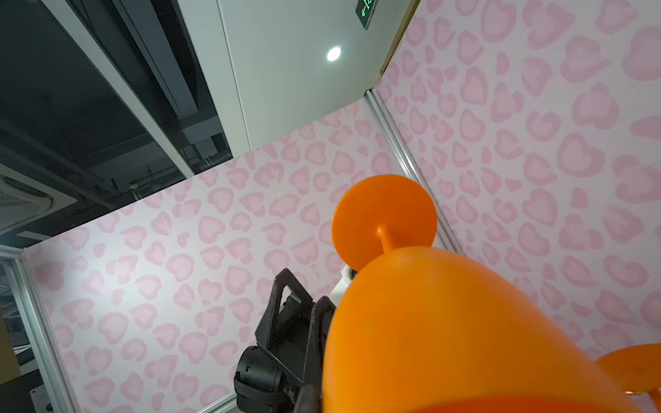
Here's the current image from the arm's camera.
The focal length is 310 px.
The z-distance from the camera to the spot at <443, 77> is 72.4 cm.
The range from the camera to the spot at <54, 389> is 63.9 cm.
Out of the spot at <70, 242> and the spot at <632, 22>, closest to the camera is the spot at <632, 22>.
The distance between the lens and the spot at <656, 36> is 40.5 cm.
